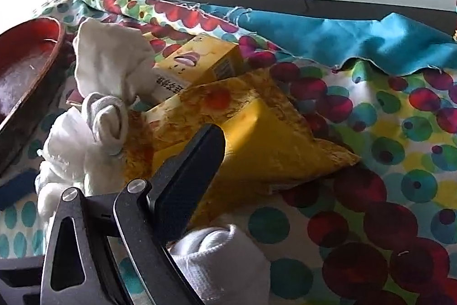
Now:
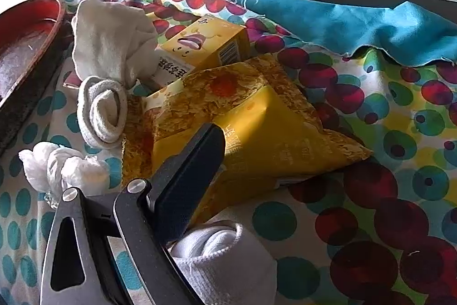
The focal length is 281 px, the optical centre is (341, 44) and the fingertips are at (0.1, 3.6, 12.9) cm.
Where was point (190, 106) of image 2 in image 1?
[187, 119]
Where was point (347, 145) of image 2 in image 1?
[336, 152]
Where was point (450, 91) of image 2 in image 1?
[438, 97]
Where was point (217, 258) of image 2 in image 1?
[212, 254]
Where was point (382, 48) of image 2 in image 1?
[369, 59]
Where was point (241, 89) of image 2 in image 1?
[234, 102]
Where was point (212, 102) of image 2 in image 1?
[207, 115]
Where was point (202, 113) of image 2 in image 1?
[198, 125]
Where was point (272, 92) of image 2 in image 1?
[263, 105]
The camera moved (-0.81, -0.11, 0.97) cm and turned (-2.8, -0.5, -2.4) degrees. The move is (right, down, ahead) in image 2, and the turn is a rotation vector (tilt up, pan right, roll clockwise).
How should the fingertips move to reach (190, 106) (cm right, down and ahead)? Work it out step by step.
Same point in image 1: (187, 119)
Lens distortion: too large to triangulate
Depth by eye ≈ 13.9 cm
Right of the camera ≈ -8.5 cm
Down from the camera ≈ 3.5 cm
Offset = (right, down, depth) − fingertips = (-8.5, 3.5, 13.9) − (0.1, 3.6, 12.9) = (-8.6, -0.1, 1.0) cm
Would closing now pinch that exact spot? no
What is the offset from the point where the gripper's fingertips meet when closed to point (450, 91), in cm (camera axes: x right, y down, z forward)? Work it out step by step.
Same point in image 1: (438, 97)
Lens distortion: too large to triangulate
Depth by eye ≈ 21.9 cm
Right of the camera ≈ 9.1 cm
Down from the camera ≈ 3.9 cm
Offset = (right, down, depth) − fingertips = (9.1, 3.9, 21.9) − (0.1, 3.6, 12.9) = (9.0, 0.3, 9.0) cm
Would closing now pinch that exact spot? no
